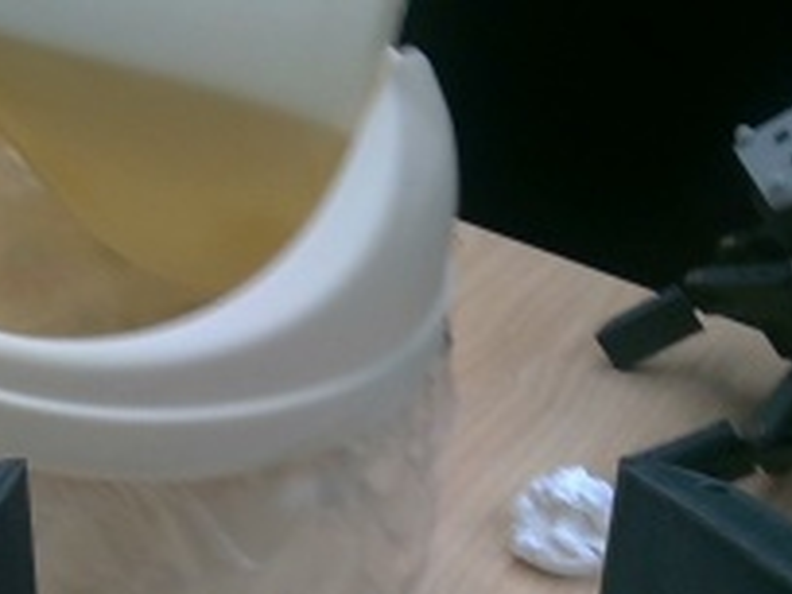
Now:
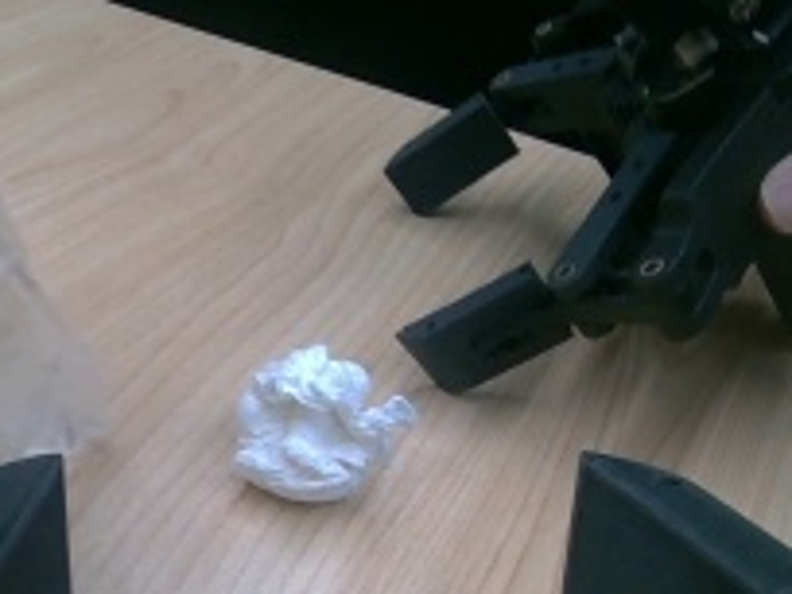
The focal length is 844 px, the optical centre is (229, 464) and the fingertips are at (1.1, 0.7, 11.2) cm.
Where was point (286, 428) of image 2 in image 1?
[551, 521]
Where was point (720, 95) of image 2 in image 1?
out of view
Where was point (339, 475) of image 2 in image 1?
[590, 557]
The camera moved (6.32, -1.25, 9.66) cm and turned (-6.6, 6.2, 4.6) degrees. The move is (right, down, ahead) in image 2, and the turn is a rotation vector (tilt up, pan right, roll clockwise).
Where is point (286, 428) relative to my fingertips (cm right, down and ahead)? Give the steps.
In image 1: (551, 521)
Lens distortion: small
Without the rotation = (551, 521) rotated by (6.6, -6.2, -4.6) degrees = (450, 402)
Disparity in x = 450 - 286 = 164 px
Pixels from centre = 450 - 229 = 221 px
Depth = (focal length × move right - pixels from centre × move ahead) / disparity = (844 × 6.32 - 221 × 9.66) / 164 = (5334.08 - 2134.86) / 164 = 3199.22 / 164 = 19.5 cm
Right of the camera = (x - centre x) × depth / focal length = (286 - 229) × 19.5 / 844 = 1.3 cm
Down from the camera = (y - centre y) × depth / focal length = (428 - 464) × 19.5 / 844 = -0.8 cm
Offset = (right, down, depth) - fingertips = (1.3, -0.8, 19.5) - (1.1, 0.7, 11.2) = (0.2, -1.5, 8.3) cm
Between the fingers? no
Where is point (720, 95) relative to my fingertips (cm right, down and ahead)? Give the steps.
In image 1: out of view, so can't triangulate
Estimated depth ≈ 19.6 cm
Right of the camera ≈ 11.5 cm
Down from the camera ≈ -8.7 cm
Offset = (right, down, depth) - fingertips = (11.5, -8.7, 19.6) - (1.1, 0.7, 11.2) = (10.4, -9.4, 8.4) cm
Between the fingers? no
